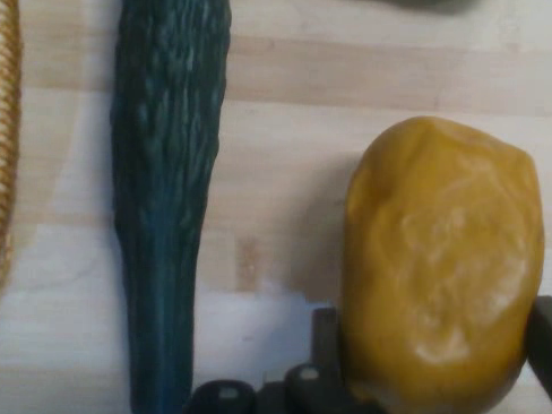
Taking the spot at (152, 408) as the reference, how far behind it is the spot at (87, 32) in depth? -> 29 millimetres
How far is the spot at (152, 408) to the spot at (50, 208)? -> 68 millimetres
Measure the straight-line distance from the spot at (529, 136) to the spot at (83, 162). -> 142 millimetres
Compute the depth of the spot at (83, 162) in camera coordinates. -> 214 millimetres
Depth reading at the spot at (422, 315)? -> 151 millimetres
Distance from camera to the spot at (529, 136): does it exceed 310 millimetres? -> no
